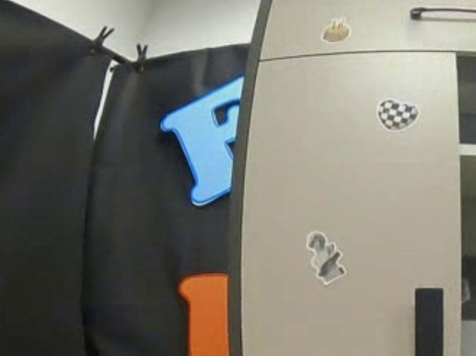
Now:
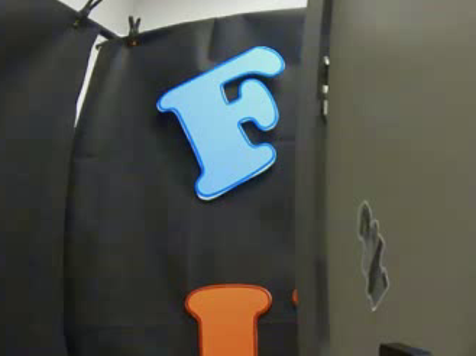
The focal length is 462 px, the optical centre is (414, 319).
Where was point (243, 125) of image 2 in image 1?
[229, 144]
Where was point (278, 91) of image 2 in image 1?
hidden
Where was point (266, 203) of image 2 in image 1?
hidden
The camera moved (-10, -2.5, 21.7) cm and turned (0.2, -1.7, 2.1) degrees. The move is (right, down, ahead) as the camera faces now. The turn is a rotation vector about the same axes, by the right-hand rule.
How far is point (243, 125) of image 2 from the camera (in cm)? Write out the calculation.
Same point in image 1: (229, 144)
Lens distortion: too large to triangulate
Depth ≈ 74.5 cm
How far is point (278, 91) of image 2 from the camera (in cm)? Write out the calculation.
Same point in image 1: hidden, so can't triangulate
Depth ≈ 74.6 cm
